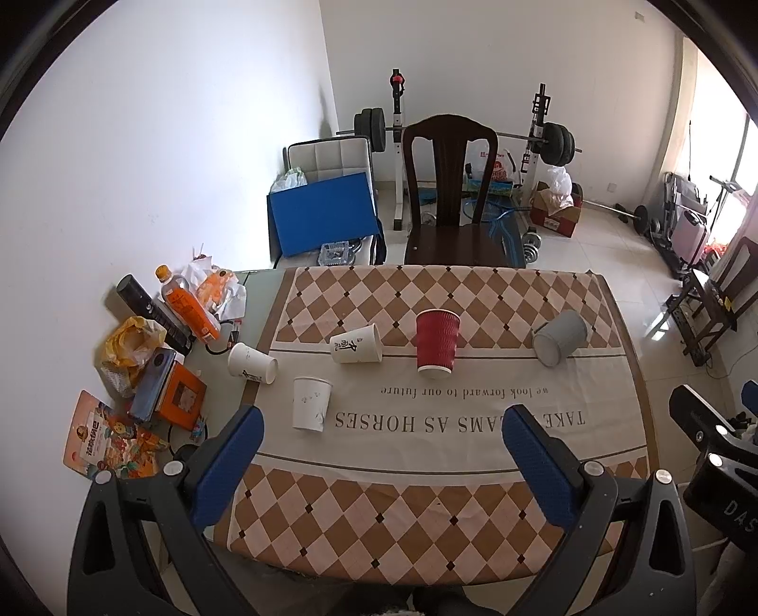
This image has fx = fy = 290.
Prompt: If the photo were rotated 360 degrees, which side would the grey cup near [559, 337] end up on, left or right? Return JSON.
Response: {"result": "right"}

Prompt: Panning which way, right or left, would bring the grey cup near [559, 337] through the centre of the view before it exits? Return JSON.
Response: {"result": "right"}

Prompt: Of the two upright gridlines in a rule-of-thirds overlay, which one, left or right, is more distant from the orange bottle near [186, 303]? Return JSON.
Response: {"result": "right"}

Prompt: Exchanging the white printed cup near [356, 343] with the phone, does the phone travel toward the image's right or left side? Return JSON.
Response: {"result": "right"}

